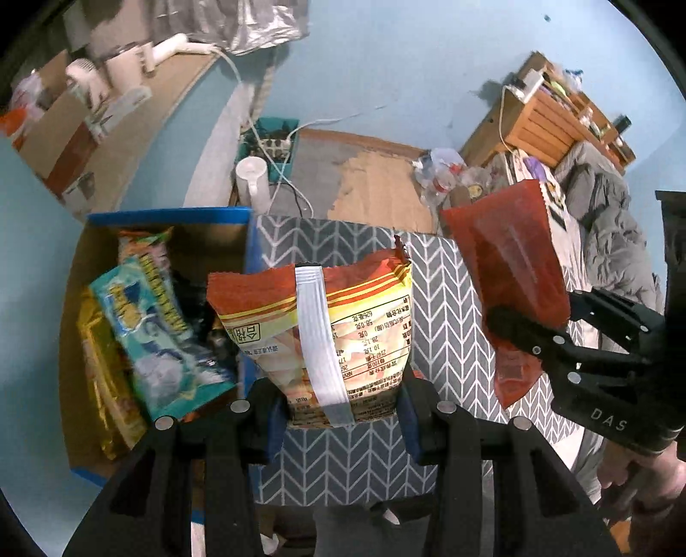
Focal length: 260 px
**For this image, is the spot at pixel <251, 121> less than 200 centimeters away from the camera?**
yep

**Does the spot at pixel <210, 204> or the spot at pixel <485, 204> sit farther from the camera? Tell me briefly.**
Looks like the spot at pixel <210, 204>.

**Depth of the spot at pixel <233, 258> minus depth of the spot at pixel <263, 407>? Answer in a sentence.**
The gap is 24 centimeters.

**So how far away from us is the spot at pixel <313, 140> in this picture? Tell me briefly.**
129 centimeters.

